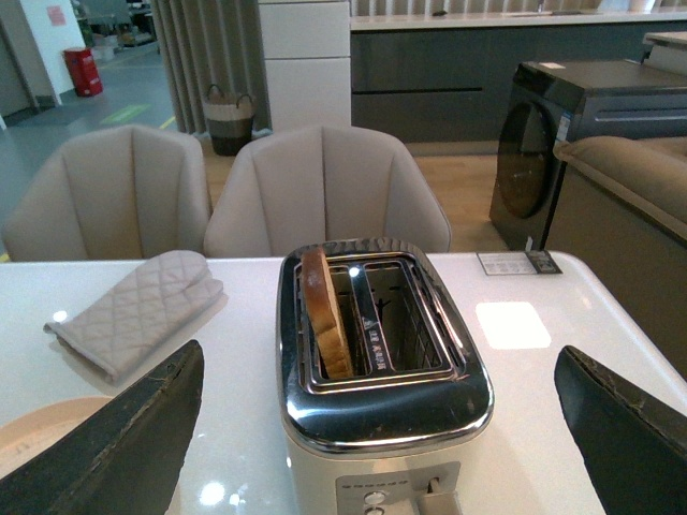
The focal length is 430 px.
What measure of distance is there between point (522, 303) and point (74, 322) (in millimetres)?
666

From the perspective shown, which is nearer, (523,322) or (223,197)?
(523,322)

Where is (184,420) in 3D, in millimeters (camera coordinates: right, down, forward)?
(-33, 33, 89)

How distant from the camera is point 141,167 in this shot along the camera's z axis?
0.952 m

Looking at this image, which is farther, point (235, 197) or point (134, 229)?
point (134, 229)

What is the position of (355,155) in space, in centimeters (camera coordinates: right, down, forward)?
(2.6, -23.0, 91.3)

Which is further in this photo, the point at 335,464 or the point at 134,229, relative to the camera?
the point at 134,229

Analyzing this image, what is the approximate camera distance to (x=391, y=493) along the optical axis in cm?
28.7

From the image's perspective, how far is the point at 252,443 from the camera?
0.472 metres

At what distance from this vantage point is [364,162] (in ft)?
2.999

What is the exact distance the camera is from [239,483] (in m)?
0.435

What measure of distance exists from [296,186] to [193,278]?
1.061ft

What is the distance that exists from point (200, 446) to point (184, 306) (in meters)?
0.232

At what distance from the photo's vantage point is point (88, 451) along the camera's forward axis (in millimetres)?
65

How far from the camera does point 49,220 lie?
3.075 ft

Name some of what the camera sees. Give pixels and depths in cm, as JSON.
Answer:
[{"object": "toaster", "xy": [381, 365], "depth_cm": 31.4}, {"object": "bread", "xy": [324, 310], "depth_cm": 31.8}]

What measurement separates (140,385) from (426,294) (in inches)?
13.23

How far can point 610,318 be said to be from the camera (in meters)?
0.646
